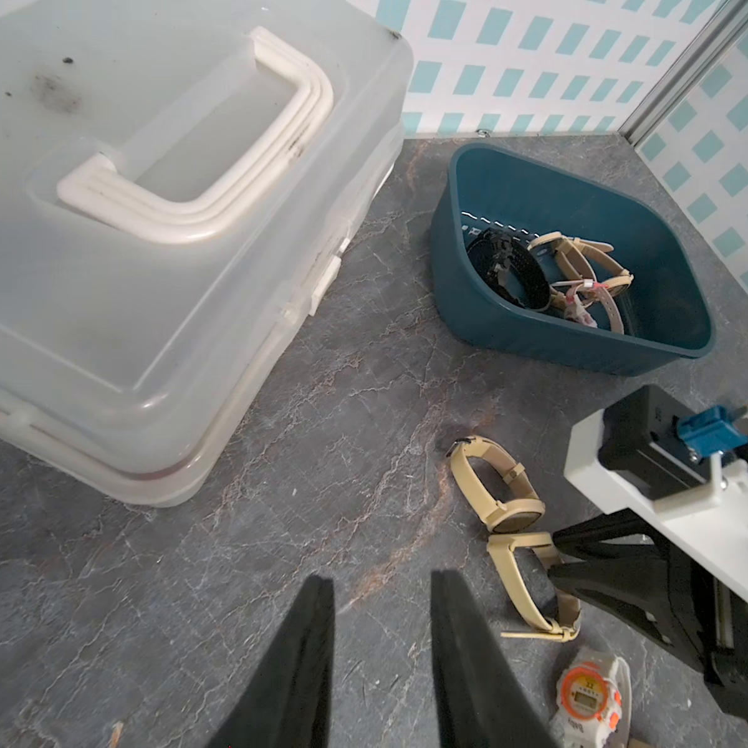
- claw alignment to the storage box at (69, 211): 0.099 metres to the left, 0.068 metres up
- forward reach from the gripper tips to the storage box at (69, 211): 0.079 metres
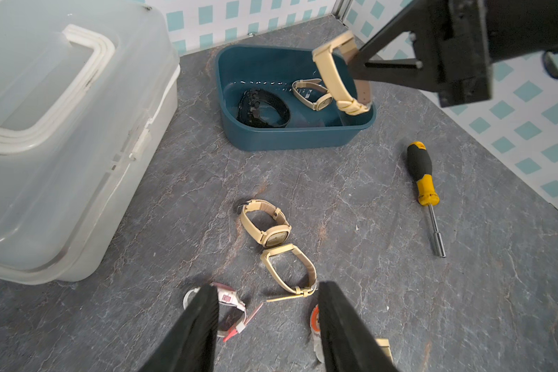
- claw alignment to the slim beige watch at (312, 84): 0.086 metres to the right, 0.015 metres up
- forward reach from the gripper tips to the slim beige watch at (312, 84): 0.382 metres
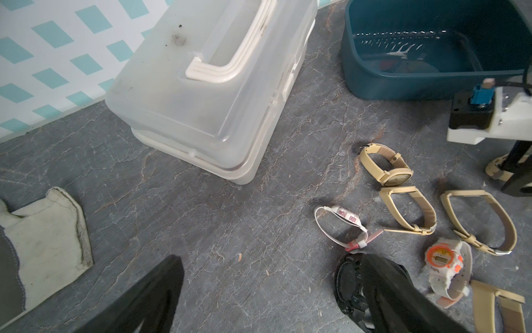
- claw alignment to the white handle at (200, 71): 0.065 metres to the left, 0.080 metres up
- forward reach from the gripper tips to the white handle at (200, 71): 0.133 metres
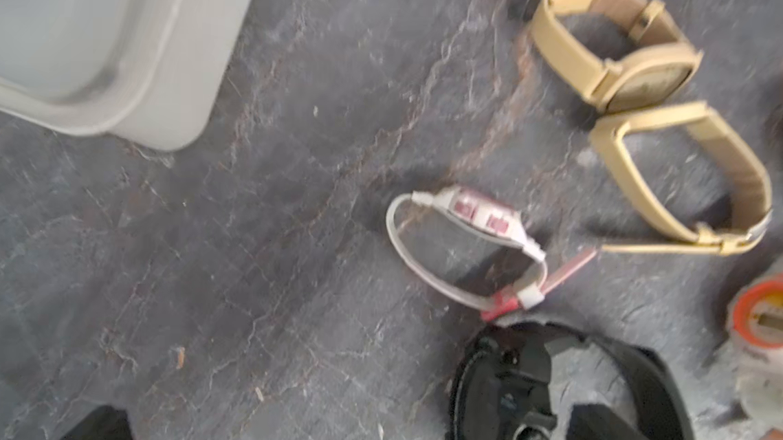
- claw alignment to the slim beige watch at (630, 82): 0.113 metres to the right, 0.037 metres up
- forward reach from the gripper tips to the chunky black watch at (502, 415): 0.035 metres
